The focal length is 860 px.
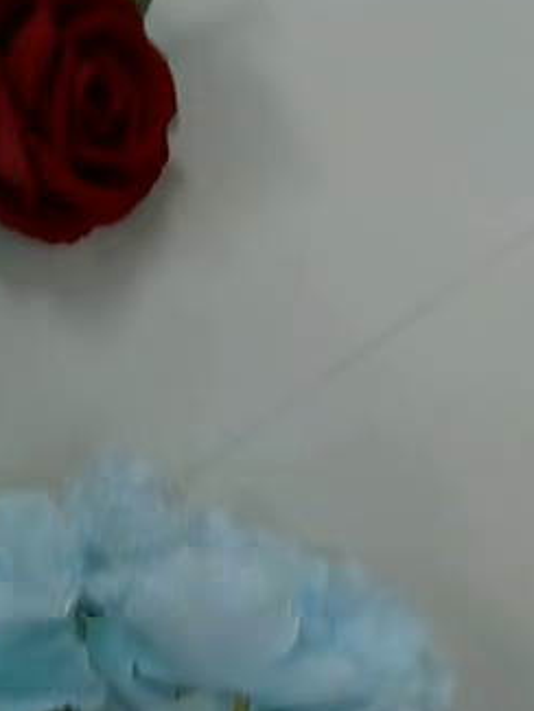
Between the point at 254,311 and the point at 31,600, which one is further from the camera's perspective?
the point at 254,311

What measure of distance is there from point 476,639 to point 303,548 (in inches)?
2.36

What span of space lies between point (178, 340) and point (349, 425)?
69 millimetres

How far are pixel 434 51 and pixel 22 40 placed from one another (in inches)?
5.59

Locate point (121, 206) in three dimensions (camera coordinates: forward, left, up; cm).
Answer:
(30.1, 4.9, 4.9)

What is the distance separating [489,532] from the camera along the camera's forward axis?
25.6cm

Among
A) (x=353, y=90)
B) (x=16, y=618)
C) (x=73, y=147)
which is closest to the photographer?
(x=16, y=618)

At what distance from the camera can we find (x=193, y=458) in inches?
11.34

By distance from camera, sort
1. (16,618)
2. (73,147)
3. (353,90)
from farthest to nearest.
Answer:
(353,90) > (73,147) > (16,618)

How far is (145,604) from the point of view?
17.7 cm

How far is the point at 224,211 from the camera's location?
321 millimetres

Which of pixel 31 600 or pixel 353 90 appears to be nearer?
pixel 31 600

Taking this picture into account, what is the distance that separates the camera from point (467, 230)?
294mm

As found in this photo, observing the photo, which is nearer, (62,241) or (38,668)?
(38,668)

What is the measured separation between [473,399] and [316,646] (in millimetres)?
114

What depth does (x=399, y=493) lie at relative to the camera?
26.7 centimetres

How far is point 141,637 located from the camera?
18.0 centimetres

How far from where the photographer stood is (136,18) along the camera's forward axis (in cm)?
30.2

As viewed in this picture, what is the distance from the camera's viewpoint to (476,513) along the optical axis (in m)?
0.259

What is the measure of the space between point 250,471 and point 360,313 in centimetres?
6.4

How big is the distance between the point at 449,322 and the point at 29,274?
0.157m

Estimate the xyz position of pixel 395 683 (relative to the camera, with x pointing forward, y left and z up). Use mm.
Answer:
(192, -30, -76)

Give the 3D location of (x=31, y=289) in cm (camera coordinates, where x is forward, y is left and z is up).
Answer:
(32.9, 8.8, 2.4)
